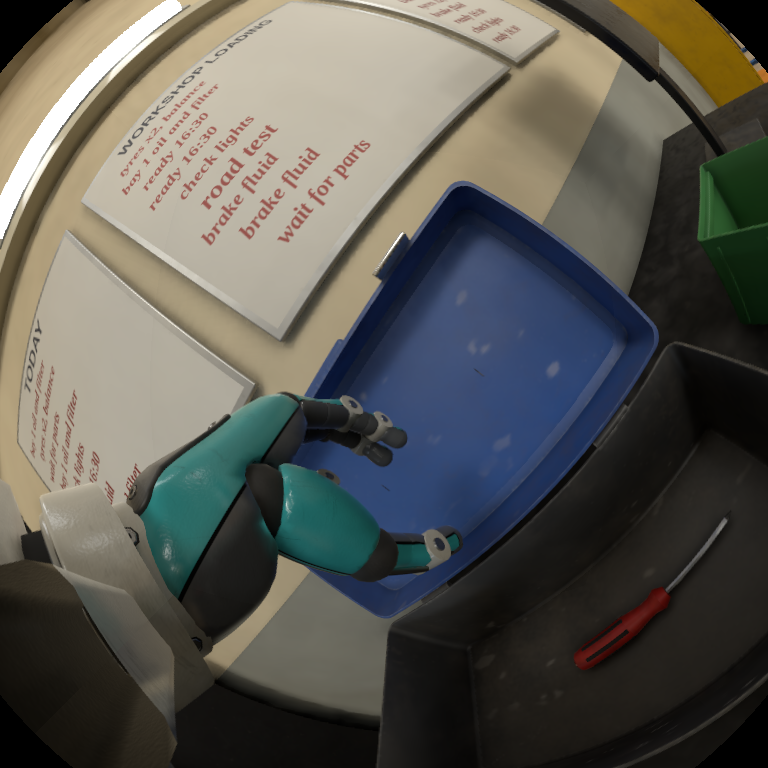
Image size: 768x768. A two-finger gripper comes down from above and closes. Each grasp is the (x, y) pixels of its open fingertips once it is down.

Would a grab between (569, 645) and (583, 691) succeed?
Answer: No

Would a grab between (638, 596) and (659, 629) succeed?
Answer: Yes

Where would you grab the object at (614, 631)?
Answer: [[650, 585], [674, 615]]

